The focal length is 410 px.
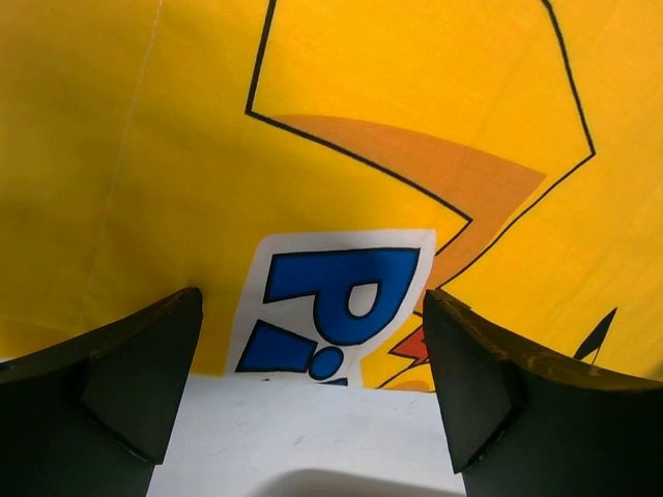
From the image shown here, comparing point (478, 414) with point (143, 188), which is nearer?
point (478, 414)

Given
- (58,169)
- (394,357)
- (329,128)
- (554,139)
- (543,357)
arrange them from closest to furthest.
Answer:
(543,357)
(58,169)
(329,128)
(554,139)
(394,357)

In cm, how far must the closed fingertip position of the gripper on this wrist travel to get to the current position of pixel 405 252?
4.9

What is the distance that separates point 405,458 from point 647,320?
0.643ft

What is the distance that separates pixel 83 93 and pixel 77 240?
44 mm

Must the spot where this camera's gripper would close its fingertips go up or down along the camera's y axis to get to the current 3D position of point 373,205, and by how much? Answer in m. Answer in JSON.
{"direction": "up", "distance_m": 0.035}

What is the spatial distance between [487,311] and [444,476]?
0.501 feet

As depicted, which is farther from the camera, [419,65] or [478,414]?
[419,65]

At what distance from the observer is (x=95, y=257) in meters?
0.129

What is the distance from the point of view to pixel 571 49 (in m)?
0.152

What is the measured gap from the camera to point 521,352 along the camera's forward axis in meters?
0.086

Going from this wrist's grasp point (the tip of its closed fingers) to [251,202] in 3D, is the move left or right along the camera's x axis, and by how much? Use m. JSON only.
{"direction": "left", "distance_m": 0.019}

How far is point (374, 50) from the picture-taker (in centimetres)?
12.7

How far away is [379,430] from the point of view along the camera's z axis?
0.234 metres

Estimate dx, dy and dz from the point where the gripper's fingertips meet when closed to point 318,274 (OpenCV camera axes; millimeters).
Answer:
(3, -8, 14)

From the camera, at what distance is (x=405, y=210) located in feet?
0.531

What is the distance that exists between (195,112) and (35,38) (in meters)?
0.040

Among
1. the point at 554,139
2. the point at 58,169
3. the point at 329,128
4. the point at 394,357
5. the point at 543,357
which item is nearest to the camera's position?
the point at 543,357

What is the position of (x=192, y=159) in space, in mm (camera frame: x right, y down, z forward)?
(-40, -28, 124)

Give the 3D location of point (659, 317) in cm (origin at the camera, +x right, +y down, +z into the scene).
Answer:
(23.9, 4.6, 28.6)

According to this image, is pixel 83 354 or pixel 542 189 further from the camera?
pixel 542 189

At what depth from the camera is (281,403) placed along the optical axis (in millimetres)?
194

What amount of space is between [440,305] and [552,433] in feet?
0.202

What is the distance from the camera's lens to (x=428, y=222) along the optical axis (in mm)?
169

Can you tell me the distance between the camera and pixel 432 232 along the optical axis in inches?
6.80

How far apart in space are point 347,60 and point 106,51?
68 mm

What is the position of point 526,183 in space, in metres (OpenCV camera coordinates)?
(0.090, -0.030, 0.178)
